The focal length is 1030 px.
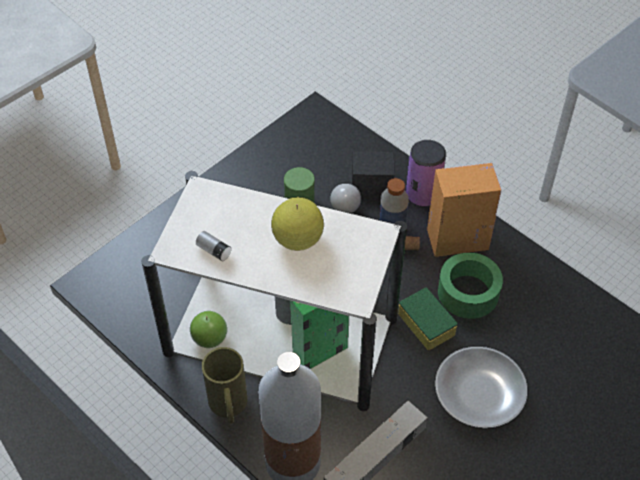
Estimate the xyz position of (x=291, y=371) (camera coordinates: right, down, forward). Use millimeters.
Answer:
(-38, 177, 1387)

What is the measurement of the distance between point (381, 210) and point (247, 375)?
0.393m

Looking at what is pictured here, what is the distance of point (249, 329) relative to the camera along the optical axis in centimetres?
178.3

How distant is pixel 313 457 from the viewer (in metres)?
1.563

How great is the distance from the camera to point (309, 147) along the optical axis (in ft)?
6.723

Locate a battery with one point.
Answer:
(213,246)

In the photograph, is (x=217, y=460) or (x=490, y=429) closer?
(x=490, y=429)

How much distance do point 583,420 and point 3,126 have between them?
1994mm

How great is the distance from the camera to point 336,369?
1.735 metres

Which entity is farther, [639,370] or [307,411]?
[639,370]

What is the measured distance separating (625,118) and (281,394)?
1351mm

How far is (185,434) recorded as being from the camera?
2.415 m

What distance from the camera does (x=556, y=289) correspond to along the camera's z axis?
1.843 meters

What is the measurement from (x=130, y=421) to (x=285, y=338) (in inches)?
31.93

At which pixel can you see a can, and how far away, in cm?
(424, 170), 187.3 cm

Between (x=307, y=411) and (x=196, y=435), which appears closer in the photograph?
(x=307, y=411)

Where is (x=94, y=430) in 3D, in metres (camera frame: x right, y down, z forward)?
(-0.289, 0.244, 1.321)

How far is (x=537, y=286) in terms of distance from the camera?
1.847m

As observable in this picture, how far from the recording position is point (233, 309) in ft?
5.931
